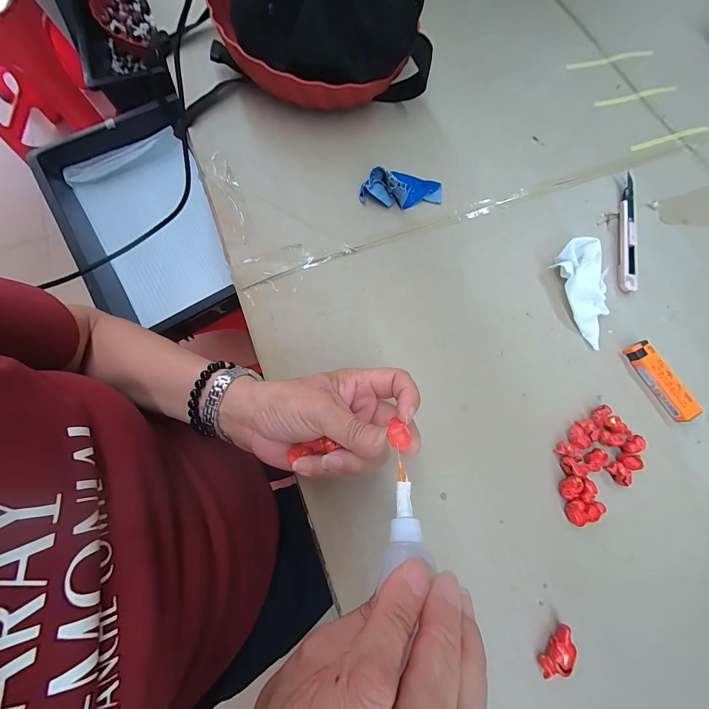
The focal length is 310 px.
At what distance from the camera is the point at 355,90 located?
1.134 ft

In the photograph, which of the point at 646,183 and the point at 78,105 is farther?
the point at 78,105

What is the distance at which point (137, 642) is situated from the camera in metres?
0.180

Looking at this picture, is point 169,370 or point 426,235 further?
point 426,235

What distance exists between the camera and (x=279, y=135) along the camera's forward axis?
0.385 metres

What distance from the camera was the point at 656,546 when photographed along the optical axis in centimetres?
26.5

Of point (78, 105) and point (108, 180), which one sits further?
point (78, 105)

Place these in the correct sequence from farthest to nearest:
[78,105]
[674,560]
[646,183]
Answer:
1. [78,105]
2. [646,183]
3. [674,560]

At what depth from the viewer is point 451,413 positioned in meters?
0.289

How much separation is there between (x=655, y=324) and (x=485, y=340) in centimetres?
19.2

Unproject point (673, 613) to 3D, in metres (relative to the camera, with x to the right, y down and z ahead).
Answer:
(0.259, 0.211, 0.251)

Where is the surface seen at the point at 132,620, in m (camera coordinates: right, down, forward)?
(-0.130, 0.156, 0.181)

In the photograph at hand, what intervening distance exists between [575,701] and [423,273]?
372mm

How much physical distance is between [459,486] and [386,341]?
0.147 meters

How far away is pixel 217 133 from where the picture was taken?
38.0 centimetres

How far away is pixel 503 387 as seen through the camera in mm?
299

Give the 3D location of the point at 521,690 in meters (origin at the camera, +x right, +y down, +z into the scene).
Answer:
(0.128, 0.257, 0.236)

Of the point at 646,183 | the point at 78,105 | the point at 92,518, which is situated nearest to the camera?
the point at 92,518

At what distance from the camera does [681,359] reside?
0.319m

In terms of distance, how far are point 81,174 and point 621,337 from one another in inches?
36.38

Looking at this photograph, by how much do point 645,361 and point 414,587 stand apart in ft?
1.071

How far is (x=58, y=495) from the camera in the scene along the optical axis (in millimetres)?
161

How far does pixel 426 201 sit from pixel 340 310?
0.167 metres
